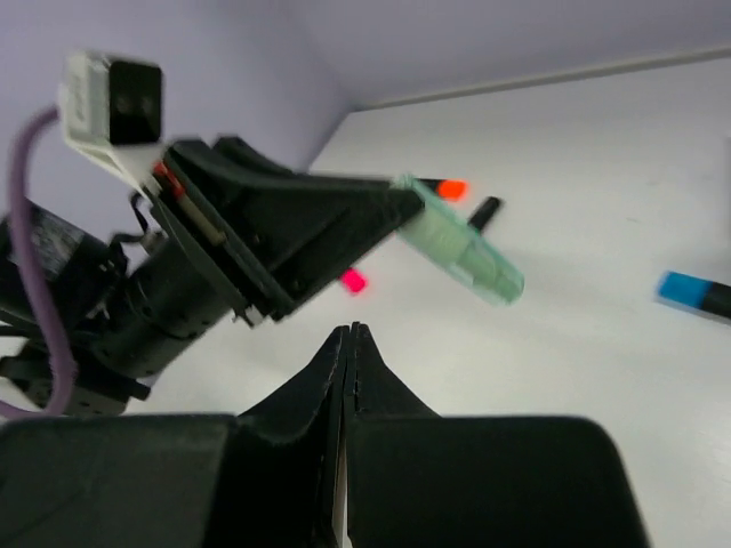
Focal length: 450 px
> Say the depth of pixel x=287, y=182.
Maybe 8.4 in.
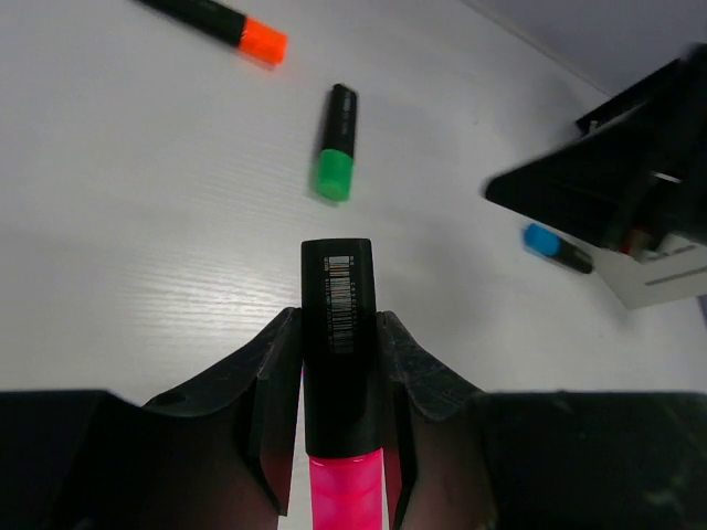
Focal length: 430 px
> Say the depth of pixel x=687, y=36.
Maybe 25.9 in.
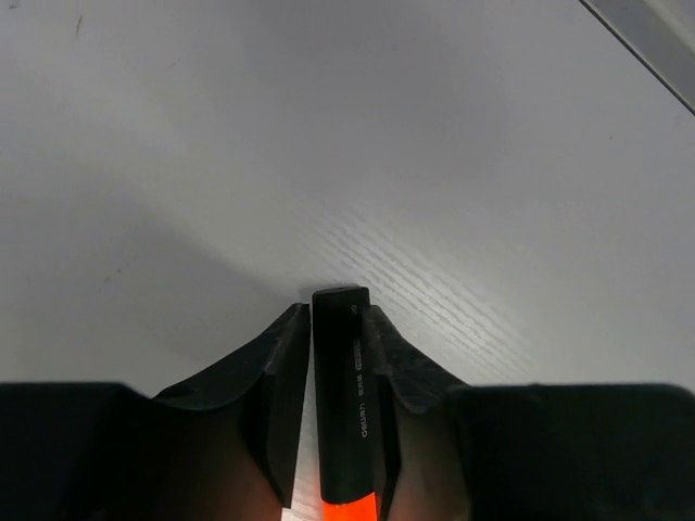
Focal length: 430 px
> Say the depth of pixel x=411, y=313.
Maybe 6.6 in.
